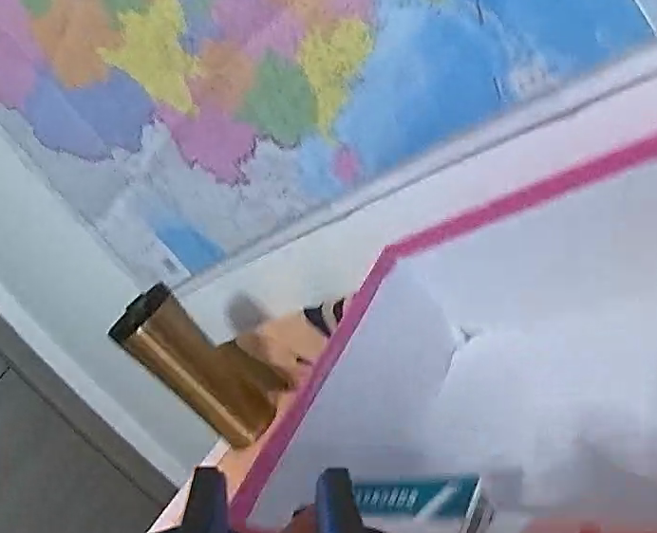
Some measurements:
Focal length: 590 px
Looking through the camera, the surface at (184, 152) is about 59.0 cm away.
For the surface at (311, 94) versus the surface at (9, 396), closer to the camera is the surface at (311, 94).
The actual distance between the surface at (13, 350) and the surface at (125, 124) is close to 105.3 cm.
The surface at (26, 72) lies at roughly 63.8 cm from the camera.
The surface at (313, 192) has a depth from the camera of 52.8 cm.
Of the surface at (125, 124) and the surface at (13, 350), the one with the larger depth is the surface at (13, 350).
The real-world distance between the surface at (184, 152) and the surface at (313, 192) is approximately 15.8 cm.
